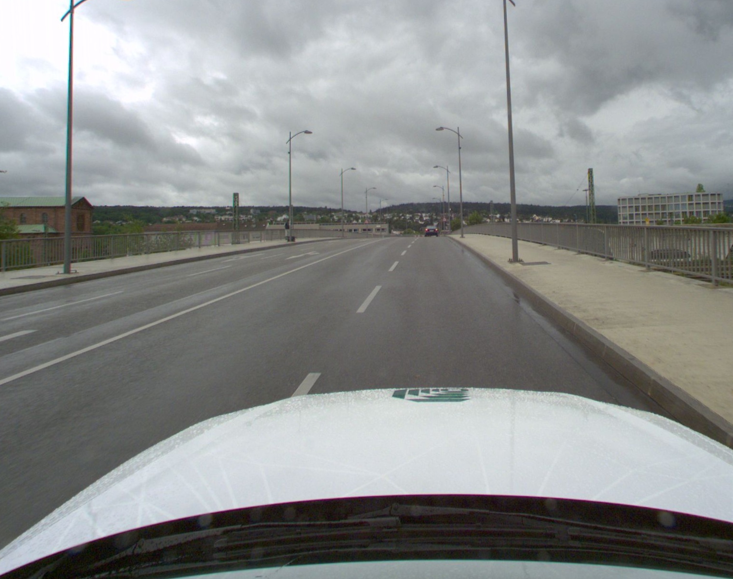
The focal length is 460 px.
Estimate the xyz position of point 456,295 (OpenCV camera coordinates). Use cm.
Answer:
(149, 11, 752)

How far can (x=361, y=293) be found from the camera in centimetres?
819

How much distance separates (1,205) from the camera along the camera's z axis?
22.1 m

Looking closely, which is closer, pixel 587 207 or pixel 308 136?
pixel 308 136

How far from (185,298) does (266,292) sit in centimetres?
130

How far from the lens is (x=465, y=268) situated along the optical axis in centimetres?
1202

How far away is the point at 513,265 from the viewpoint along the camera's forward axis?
1085cm

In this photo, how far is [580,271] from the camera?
8.86 meters

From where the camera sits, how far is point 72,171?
1501 centimetres

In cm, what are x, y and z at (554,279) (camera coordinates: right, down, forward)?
(343, -16, 814)

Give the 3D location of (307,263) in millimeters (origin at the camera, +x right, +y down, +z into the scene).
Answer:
(-1916, -899, 16125)

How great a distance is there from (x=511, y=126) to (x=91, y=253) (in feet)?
55.0

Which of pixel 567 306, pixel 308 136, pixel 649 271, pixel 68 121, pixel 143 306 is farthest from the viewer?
pixel 308 136

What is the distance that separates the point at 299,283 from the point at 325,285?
0.70 metres

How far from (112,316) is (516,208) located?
34.5ft

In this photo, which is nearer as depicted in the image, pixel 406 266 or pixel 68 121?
pixel 406 266

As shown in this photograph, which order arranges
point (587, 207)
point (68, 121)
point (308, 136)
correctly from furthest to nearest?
point (587, 207)
point (308, 136)
point (68, 121)

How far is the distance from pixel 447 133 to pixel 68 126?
2608cm

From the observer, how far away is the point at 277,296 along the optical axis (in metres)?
8.06

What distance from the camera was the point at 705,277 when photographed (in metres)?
6.91

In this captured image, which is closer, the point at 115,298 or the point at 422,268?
the point at 115,298

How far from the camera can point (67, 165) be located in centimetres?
1484

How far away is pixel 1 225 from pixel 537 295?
27547 millimetres
